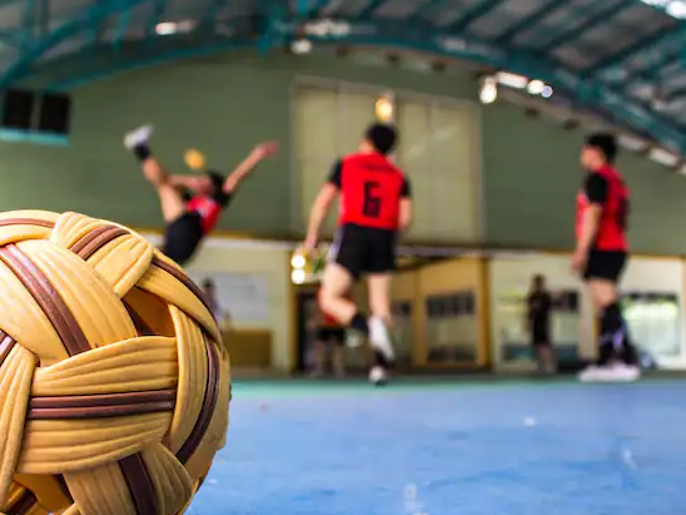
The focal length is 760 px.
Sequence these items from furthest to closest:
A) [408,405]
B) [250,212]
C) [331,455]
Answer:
[250,212] > [408,405] > [331,455]

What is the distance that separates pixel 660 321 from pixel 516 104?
6.57 m

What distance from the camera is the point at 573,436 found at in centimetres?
262

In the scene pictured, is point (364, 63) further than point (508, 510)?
Yes

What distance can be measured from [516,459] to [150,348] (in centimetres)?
145

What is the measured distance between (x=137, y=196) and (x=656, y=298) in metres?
13.0

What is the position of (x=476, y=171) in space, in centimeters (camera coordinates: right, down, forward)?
(323, -209, 1854)

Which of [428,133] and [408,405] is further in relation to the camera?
[428,133]

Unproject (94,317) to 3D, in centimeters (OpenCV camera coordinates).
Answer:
(-29, 7, 88)

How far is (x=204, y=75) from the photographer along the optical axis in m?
16.3

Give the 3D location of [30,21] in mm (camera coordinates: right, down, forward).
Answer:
(-4973, -3744, 12237)

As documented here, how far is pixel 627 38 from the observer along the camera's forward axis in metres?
16.8

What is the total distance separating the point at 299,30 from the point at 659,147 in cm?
1035

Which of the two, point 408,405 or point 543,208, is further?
point 543,208

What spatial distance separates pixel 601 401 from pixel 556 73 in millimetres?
14837

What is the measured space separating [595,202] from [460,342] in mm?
13326

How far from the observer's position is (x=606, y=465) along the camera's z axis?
1.96m

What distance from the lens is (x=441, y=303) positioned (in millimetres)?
20117

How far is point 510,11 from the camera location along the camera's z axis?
1611 cm

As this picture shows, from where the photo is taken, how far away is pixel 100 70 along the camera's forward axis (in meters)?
15.0

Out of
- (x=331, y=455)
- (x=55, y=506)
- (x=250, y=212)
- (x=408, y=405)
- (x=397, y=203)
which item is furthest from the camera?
(x=250, y=212)

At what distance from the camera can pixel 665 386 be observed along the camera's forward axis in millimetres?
5988

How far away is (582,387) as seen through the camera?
6.16m
